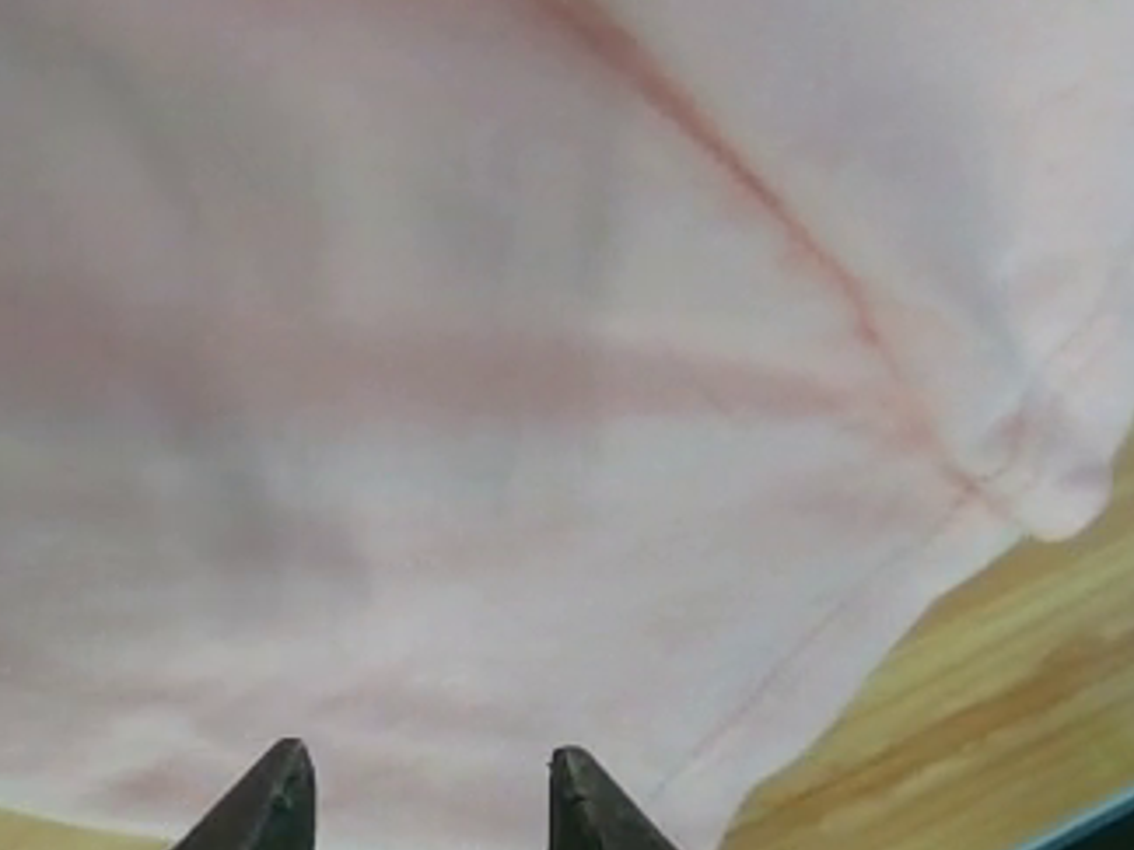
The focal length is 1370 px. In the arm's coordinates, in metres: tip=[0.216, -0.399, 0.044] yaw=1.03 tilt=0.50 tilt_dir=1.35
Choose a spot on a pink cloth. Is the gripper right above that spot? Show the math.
Pink cloth: pixel (43, 278)
Going straight down, the gripper lands at: (300, 594)
Error right in the picture ≈ -0.024 m
Error up in the picture ≈ 0.050 m
Picture right, in the arm's axes = (cos(yaw), sin(yaw)) = (cos(1.03), sin(1.03)) = (0.515, 0.857)
Picture up, in the arm's axes = (-sin(yaw), cos(yaw)) = (-0.857, 0.515)
Move = error right × picture right + error up × picture up = -0.024 × (0.515, 0.857) + 0.050 × (-0.857, 0.515) = (-0.055, 0.005) m
New position = tip + move = (0.216, -0.399) + (-0.055, 0.005) = (0.161, -0.394) m
Distance to move = √((-0.055)² + 0.005²) = 0.055 m
Lined up (within 0.02 m)? 0.055 ≥ 0.02, so no
